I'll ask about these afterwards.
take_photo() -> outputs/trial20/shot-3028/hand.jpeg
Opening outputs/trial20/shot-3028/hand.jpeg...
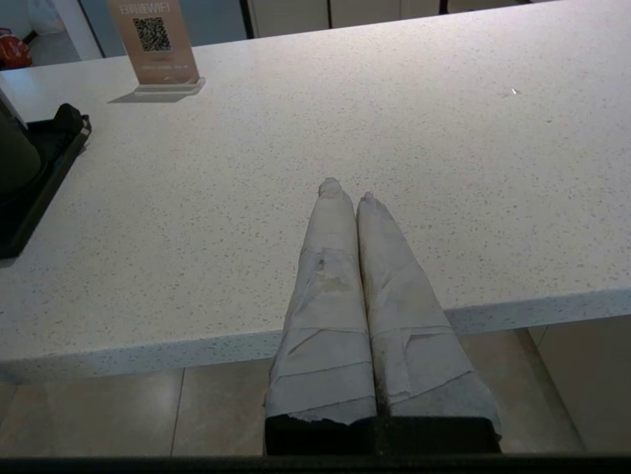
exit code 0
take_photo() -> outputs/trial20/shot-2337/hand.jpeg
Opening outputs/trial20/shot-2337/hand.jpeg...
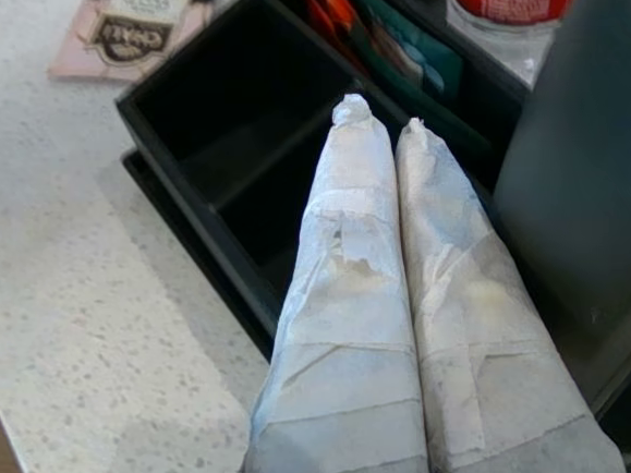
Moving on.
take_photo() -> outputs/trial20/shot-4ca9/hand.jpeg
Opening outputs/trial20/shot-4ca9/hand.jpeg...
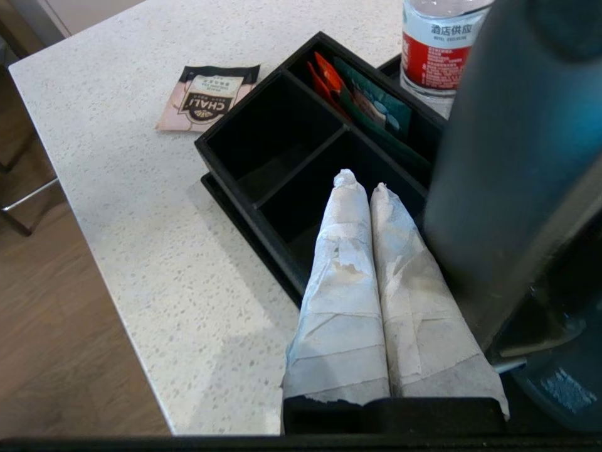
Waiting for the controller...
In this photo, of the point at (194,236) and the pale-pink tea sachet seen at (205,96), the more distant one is the pale-pink tea sachet seen at (205,96).
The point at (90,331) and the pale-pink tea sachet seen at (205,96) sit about 103 cm from each other.
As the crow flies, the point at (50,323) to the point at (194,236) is 116 cm.
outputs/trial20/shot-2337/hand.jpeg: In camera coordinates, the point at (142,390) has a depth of 30 cm.
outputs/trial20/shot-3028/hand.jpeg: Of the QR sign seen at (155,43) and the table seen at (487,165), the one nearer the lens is the table.
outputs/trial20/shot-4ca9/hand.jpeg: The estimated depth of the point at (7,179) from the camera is 158 cm.
